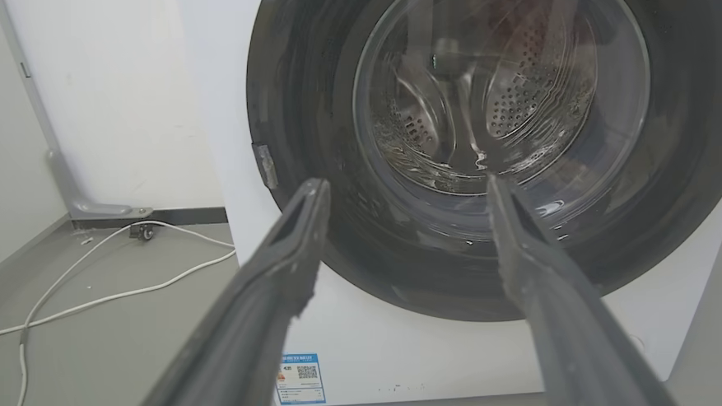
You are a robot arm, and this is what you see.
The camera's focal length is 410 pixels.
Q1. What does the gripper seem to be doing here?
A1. It appears to be approaching the closed round door of a washing machine, perhaps to open it.

Q2. Depth-wise, the spot at [515, 134] or the spot at [667, 370]: which comes first?
A2. The spot at [515, 134] is the nearer one.

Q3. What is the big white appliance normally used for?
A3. Washing clothes.

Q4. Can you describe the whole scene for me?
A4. A white front-loading washing machine with a dark round door rim stands on a grey floor, and its metal drum shows through the glass. Two grey gripper fingers reach in from the bottom of the view. To the left, white cables lie on the floor near a pale wall, and a blue and white label is stuck low on the machine.

Q5. I need to know: is the door at [305, 84] over 22 cm from the camera?
A5. yes

